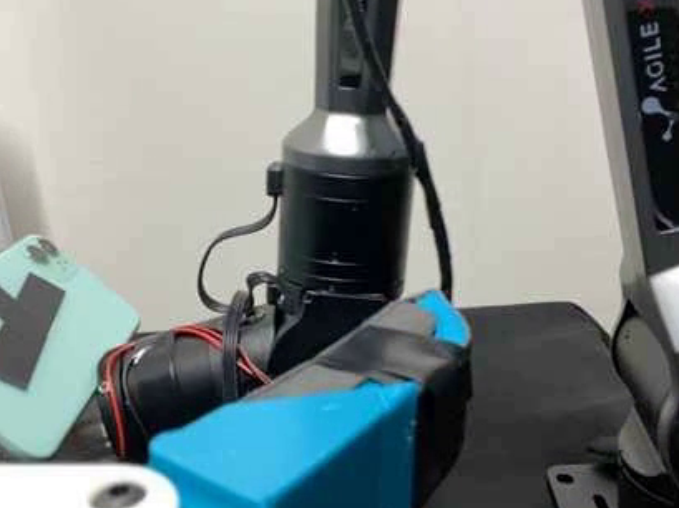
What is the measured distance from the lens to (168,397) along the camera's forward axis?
14.82 inches

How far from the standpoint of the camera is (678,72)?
11.65 inches

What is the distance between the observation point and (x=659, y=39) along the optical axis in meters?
0.29

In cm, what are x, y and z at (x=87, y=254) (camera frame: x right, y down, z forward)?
(-31.2, 0.1, 91.4)

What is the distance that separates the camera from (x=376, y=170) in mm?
357

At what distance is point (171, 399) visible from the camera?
1.237 ft

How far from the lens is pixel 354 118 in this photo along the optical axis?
362mm

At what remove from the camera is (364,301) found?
0.38 metres

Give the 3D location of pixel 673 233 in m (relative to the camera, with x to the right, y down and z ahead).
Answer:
(0.140, -0.009, 0.318)

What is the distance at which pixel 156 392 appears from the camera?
376 mm

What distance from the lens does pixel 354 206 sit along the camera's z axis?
36.5 cm
